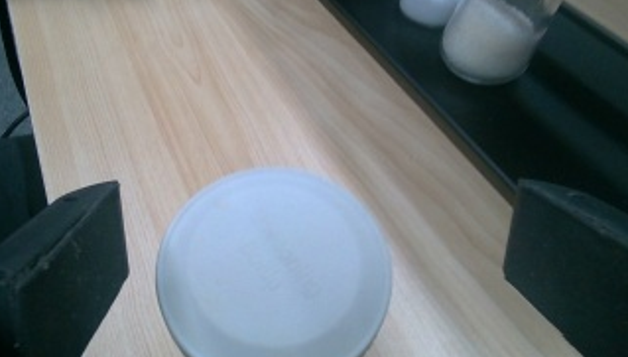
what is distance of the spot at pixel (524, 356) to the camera approximately 240mm
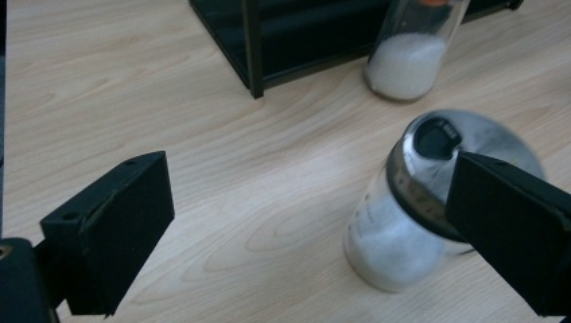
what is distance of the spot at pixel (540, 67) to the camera approximately 332mm
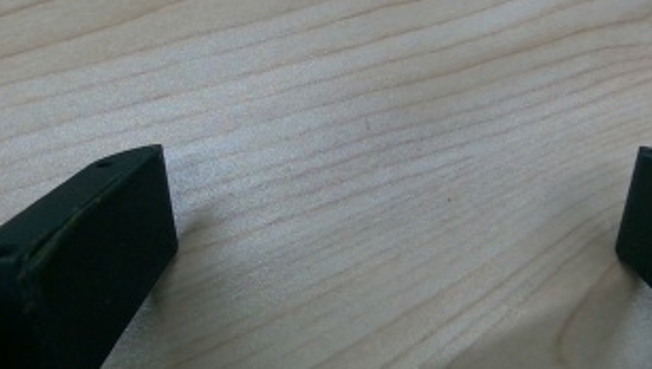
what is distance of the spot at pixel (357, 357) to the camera approximately 102mm
